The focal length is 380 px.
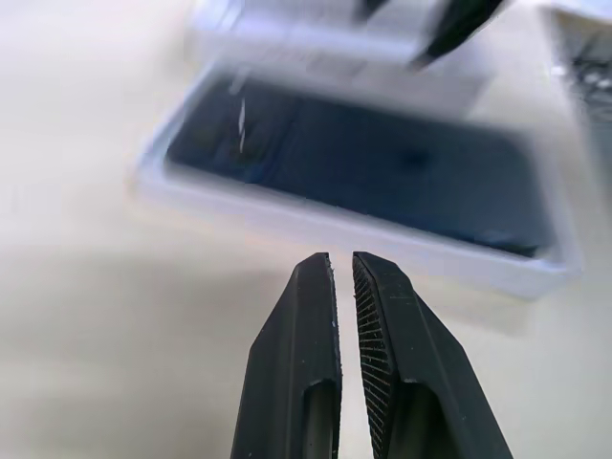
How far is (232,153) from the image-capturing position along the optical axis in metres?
0.15

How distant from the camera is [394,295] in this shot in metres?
0.07

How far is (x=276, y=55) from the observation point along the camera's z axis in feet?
0.64

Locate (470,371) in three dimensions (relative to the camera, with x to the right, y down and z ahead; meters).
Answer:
(0.027, 0.023, 0.061)

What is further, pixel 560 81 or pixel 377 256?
pixel 560 81

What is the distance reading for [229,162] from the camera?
5.82 inches

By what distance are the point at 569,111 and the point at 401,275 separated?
9.12 inches

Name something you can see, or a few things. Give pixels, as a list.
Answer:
- box wall (363, 235)

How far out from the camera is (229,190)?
0.14 metres

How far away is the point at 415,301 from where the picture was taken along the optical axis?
0.07 m

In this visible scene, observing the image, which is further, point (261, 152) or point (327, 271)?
point (261, 152)

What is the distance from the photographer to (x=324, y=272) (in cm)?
8.2

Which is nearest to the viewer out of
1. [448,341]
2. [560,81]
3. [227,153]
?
[448,341]

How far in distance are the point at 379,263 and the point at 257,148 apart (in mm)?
89

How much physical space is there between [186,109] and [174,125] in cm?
1.1

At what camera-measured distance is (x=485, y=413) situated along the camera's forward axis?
56 millimetres

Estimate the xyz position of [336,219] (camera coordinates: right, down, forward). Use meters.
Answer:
(0.011, -0.004, 0.137)

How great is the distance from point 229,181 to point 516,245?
11.0cm
